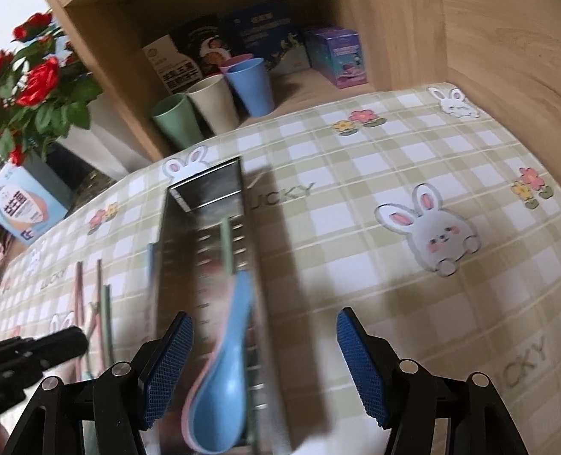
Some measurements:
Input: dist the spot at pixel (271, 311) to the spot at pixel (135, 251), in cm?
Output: Roughly 20.2 centimeters
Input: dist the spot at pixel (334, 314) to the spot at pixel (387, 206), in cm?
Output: Roughly 11.5 centimeters
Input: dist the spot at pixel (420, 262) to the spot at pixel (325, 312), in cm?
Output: Roughly 8.8 centimeters
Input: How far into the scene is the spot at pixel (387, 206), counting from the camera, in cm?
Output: Roughly 23.6 centimeters
